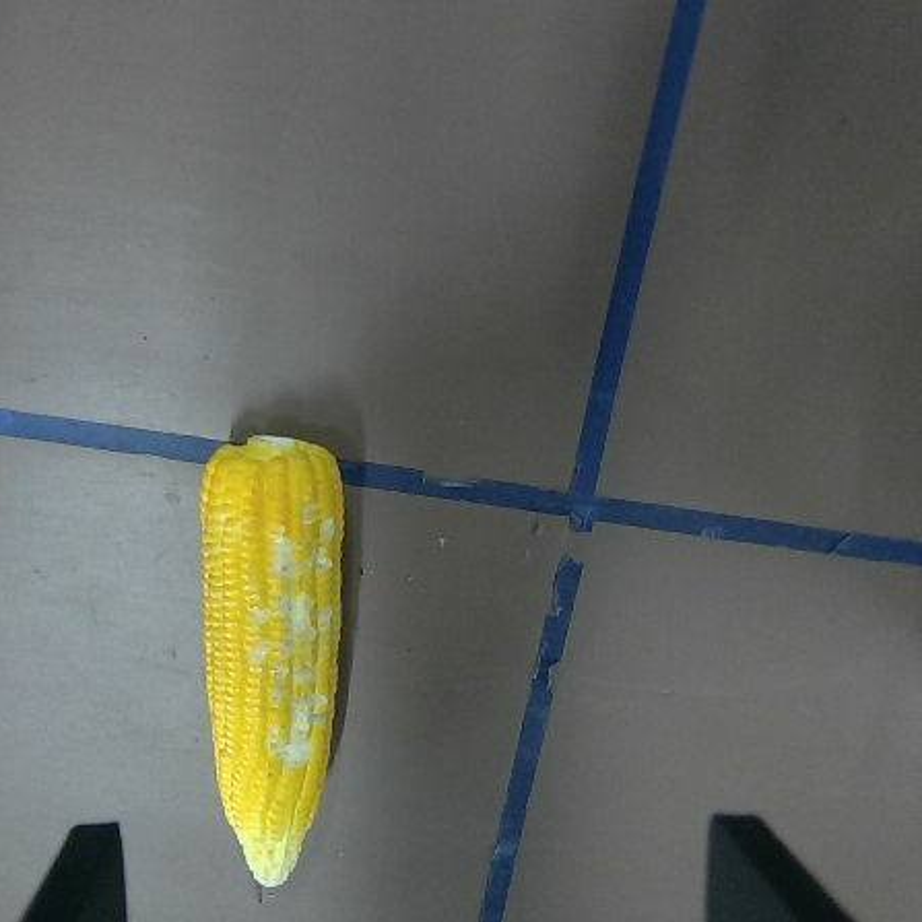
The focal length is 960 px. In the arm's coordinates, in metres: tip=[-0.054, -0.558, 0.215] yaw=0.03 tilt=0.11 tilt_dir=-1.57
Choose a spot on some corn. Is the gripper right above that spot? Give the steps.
Corn: pixel (271, 496)
Spot straight below the gripper: (370, 522)
Offset right in the picture: about -0.034 m
Offset up in the picture: about 0.022 m
Picture right, in the arm's axes = (cos(yaw), sin(yaw)) = (cos(0.03), sin(0.03)) = (1.000, 0.030)
Picture up, in the arm's axes = (-sin(yaw), cos(yaw)) = (-0.030, 1.000)
Move = offset right * picture right + offset up * picture up = -0.034 * (1.000, 0.030) + 0.022 * (-0.030, 1.000) = (-0.035, 0.021) m
Target = tip + move = (-0.054, -0.558) + (-0.035, 0.021) = (-0.089, -0.537) m
Distance to move = sqrt((-0.035)^2 + 0.021^2) = 0.041 m
Lined up (within 0.02 m)? 0.041 >= 0.02, so no
